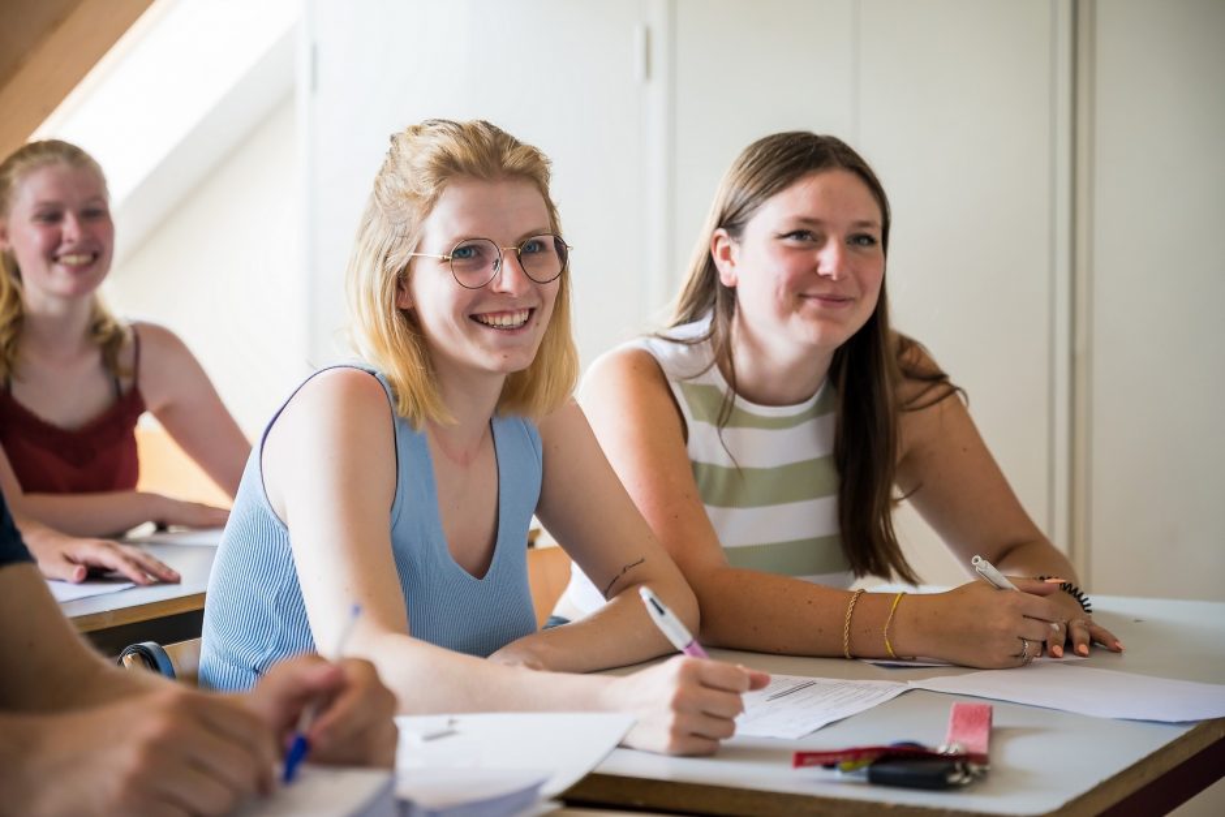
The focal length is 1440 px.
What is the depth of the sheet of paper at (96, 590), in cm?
217.0
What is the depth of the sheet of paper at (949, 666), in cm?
172.2
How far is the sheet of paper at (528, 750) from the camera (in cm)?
116.5
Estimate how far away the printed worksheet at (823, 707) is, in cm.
147.5
